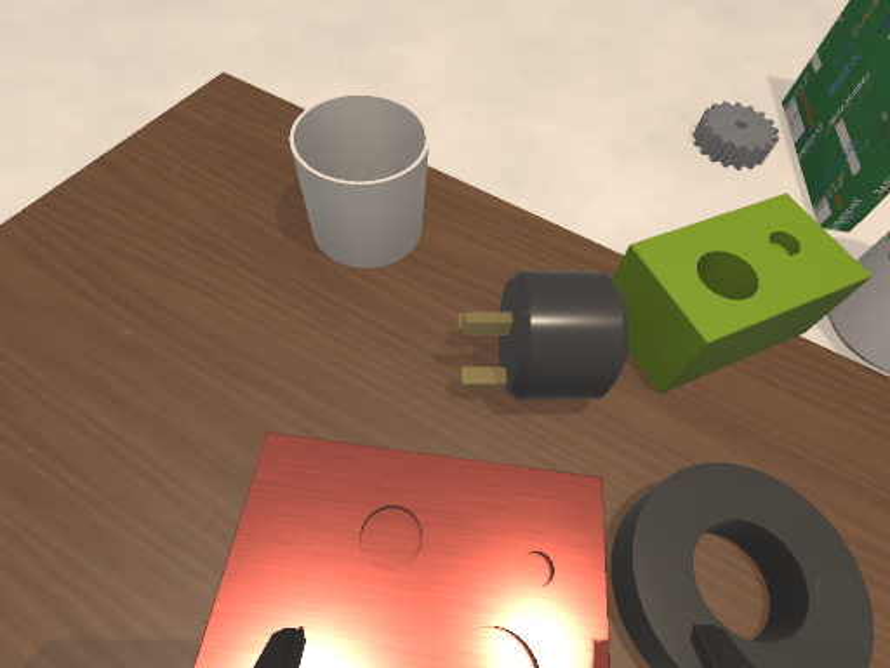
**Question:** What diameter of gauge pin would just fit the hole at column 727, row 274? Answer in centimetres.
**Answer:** around 2.1 cm

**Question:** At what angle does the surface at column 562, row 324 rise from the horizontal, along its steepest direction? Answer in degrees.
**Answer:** around 23 degrees

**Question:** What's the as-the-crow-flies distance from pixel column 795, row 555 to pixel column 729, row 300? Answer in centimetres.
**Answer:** around 7.9 cm

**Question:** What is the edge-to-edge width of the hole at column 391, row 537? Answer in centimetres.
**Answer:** around 1.8 cm

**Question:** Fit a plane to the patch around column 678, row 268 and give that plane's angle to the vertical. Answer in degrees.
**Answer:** around 90 degrees

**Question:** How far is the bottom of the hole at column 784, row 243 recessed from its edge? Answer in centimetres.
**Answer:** around 0.6 cm

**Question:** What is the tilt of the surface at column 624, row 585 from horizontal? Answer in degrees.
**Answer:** around 90 degrees

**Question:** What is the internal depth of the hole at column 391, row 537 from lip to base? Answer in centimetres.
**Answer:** around 0.4 cm

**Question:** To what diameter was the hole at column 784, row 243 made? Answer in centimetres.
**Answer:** around 1.1 cm

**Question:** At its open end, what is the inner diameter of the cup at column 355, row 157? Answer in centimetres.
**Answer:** around 4.7 cm

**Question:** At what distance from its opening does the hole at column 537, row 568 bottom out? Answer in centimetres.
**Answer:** around 0.3 cm

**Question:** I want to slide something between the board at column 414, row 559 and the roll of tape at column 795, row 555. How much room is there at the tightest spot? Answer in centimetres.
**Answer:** around 0.4 cm

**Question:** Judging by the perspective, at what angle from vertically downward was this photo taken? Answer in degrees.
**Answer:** around 32 degrees

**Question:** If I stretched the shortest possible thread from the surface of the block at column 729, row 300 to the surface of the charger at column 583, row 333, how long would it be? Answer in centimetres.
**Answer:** around 1.3 cm

